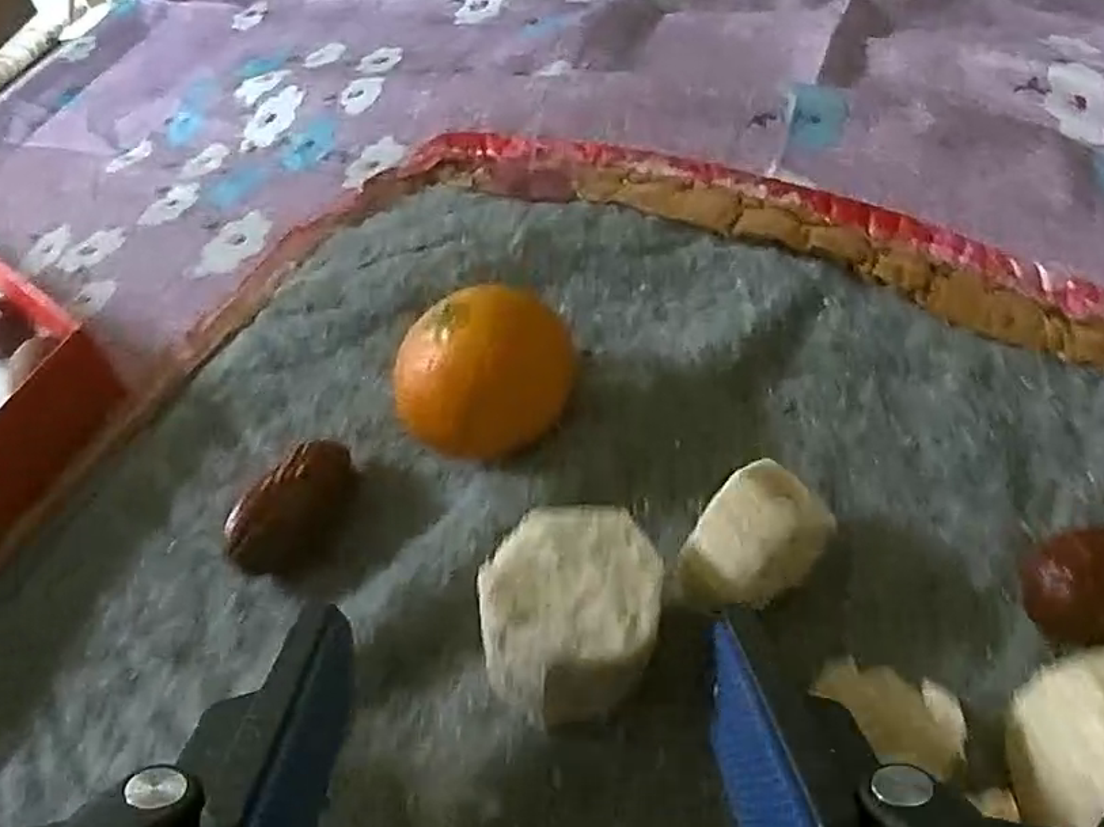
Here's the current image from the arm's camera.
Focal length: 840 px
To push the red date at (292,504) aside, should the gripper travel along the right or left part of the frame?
left

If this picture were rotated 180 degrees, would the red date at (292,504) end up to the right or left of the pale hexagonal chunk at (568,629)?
right

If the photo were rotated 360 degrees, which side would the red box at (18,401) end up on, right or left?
left

